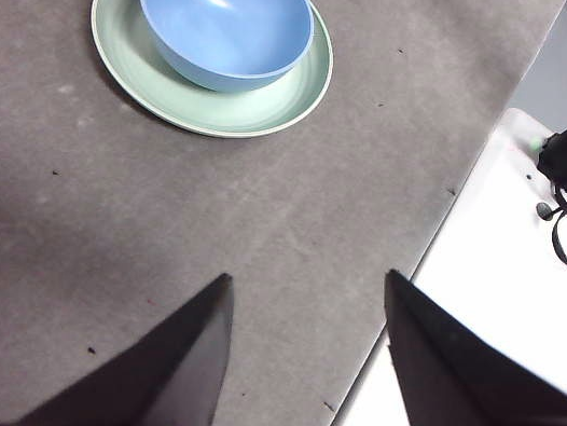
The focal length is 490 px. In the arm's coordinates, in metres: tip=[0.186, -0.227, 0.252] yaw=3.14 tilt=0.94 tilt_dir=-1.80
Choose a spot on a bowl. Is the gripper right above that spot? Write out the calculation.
Bowl: at (222, 12)
Spot straight below the gripper: (209, 396)
Error right in the picture ≈ -0.021 m (measured parallel to the ground, though from here the point appears right of the landing spot)
Error up in the picture ≈ 0.311 m
Picture right, in the arm's axes = (cos(yaw), sin(yaw)) = (cos(3.14), sin(3.14)) = (-1.000, 0.002)
Picture up, in the arm's axes = (-sin(yaw), cos(yaw)) = (-0.002, -1.000)
Move = error right * picture right + error up * picture up = -0.021 * (-1.000, 0.002) + 0.311 * (-0.002, -1.000) = (0.020, -0.311) m
New position = tip + move = (0.186, -0.227) + (0.020, -0.311) = (0.206, -0.538) m
Length of the move = sqrt(0.020^2 + (-0.311)^2) = 0.312 m
Lined up (within 0.02 m)? 0.312 >= 0.02, so no
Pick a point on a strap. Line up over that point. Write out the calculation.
Strap: at (564, 259)
Spot straight below the gripper: (209, 396)
Error right in the picture ≈ 0.320 m
Error up in the picture ≈ 0.127 m
Picture right, in the arm's axes = (cos(yaw), sin(yaw)) = (cos(3.14), sin(3.14)) = (-1.000, 0.002)
Picture up, in the arm's axes = (-sin(yaw), cos(yaw)) = (-0.002, -1.000)
Move = error right * picture right + error up * picture up = 0.320 * (-1.000, 0.002) + 0.127 * (-0.002, -1.000) = (-0.320, -0.126) m
New position = tip + move = (0.186, -0.227) + (-0.320, -0.126) = (-0.134, -0.353) m
Length of the move = sqrt((-0.320)^2 + (-0.126)^2) = 0.344 m
Lined up before the move (within 0.02 m)? 0.344 >= 0.02, so no
